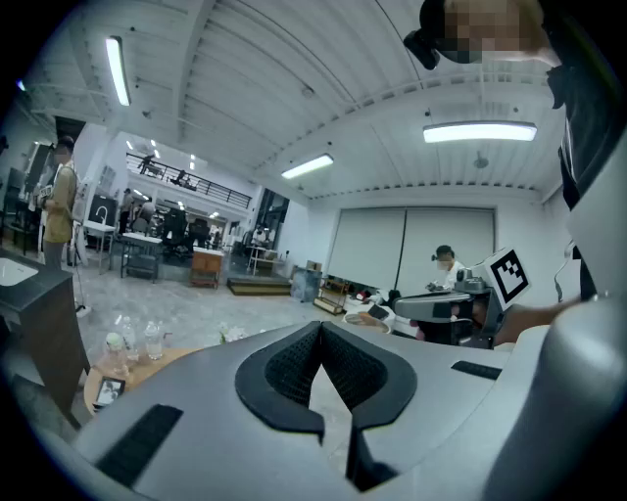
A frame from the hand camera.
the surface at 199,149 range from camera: 230 cm
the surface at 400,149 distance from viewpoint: 177 cm
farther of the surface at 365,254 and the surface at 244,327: the surface at 365,254
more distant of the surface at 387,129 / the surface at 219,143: the surface at 219,143
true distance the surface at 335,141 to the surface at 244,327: 297 cm
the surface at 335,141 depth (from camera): 197 cm
